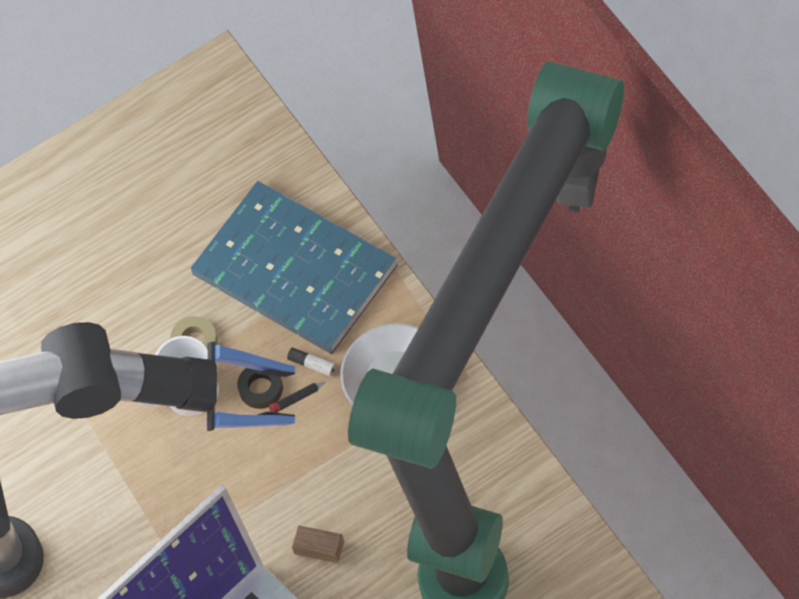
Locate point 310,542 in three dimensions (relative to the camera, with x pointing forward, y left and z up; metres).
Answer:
(4.190, 0.116, -0.318)

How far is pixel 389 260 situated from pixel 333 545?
427 millimetres

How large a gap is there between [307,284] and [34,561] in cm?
53.3

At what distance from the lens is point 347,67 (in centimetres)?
538.6

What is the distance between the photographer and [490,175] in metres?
5.030

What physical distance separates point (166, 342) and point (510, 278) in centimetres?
68.8

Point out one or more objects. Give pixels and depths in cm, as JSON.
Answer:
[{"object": "book", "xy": [294, 267], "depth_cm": 438.6}, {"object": "battery", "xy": [310, 361], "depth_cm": 432.1}]

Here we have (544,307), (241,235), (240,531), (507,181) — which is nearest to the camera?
(507,181)

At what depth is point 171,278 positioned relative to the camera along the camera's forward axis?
4.421 meters

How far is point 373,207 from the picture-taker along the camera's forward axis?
5258mm

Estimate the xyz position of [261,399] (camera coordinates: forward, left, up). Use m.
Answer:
(4.301, 0.186, -0.134)

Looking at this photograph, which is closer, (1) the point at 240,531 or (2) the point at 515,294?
(1) the point at 240,531

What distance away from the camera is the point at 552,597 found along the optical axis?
415.2 centimetres

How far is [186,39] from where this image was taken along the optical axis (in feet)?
17.856

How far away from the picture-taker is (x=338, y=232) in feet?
14.451

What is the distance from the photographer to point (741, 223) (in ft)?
13.147

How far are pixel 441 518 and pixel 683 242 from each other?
0.643 metres

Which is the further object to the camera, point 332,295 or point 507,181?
point 332,295
